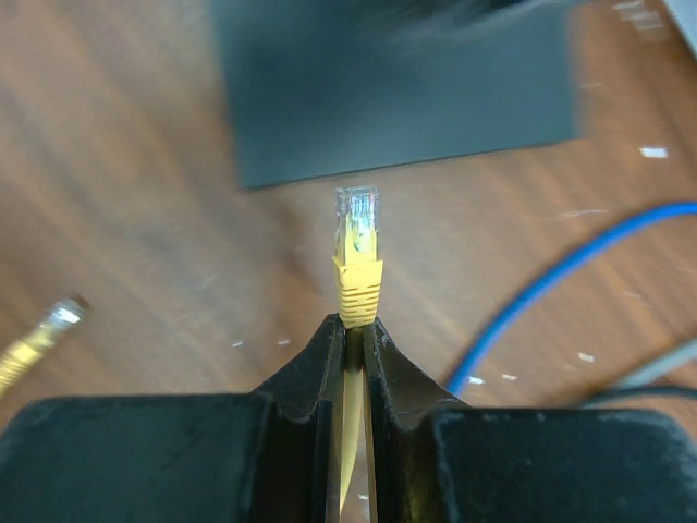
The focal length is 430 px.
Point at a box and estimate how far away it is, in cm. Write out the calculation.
Pixel: (392, 88)
Edges: (227, 94), (574, 94)
Size in the image = 574 - 227 = 347 px
Actual size ≈ 15.4 cm
Depth = focal length · actual size / size in the image = 430 · 15.4 / 347 = 19.1 cm
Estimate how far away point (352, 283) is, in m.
0.125
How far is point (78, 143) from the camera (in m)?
0.185
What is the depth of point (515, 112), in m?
0.191
